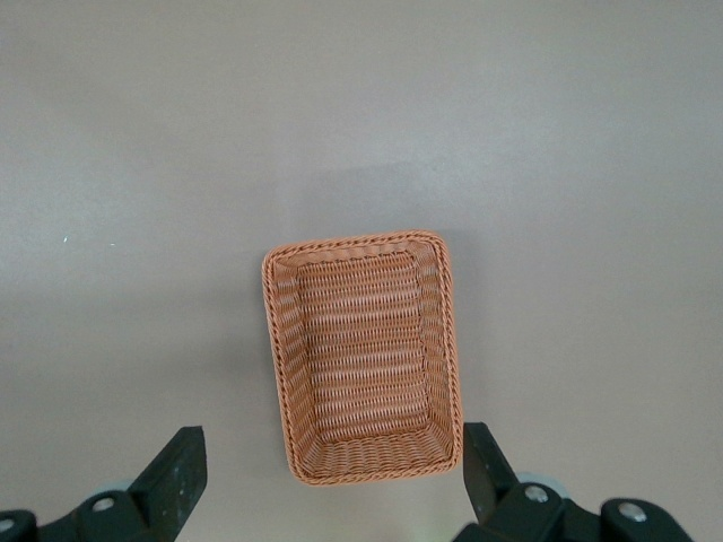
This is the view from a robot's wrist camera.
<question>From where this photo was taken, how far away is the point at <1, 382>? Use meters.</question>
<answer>0.658 m.</answer>
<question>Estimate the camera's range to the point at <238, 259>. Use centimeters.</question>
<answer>62.8 cm.</answer>
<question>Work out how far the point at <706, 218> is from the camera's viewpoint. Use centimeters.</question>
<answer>60.9 cm.</answer>
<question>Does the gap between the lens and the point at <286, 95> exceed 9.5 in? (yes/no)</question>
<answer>Yes.</answer>
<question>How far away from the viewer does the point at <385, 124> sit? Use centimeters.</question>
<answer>59.9 cm.</answer>
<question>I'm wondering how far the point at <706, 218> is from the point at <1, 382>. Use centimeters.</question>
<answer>106.2 cm.</answer>
